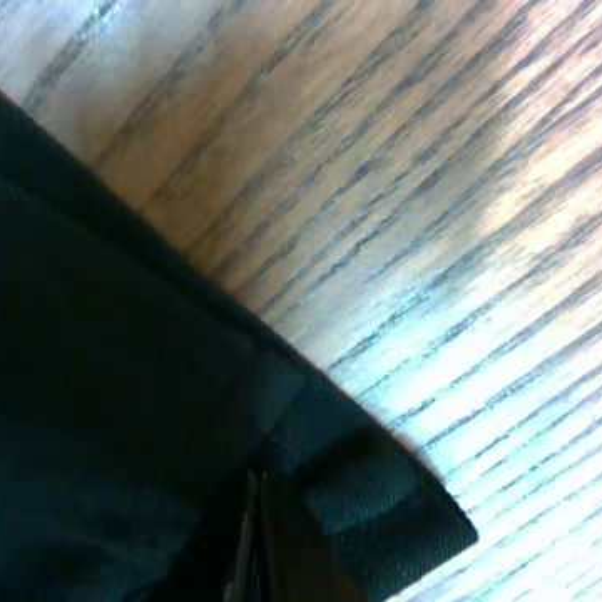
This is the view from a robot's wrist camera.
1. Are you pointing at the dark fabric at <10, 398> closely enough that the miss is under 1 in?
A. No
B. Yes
A. No
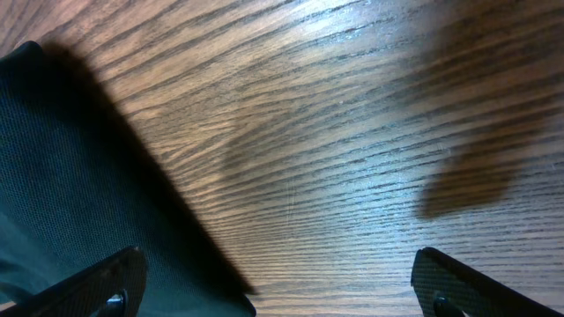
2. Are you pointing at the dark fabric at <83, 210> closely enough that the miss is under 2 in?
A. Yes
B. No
B. No
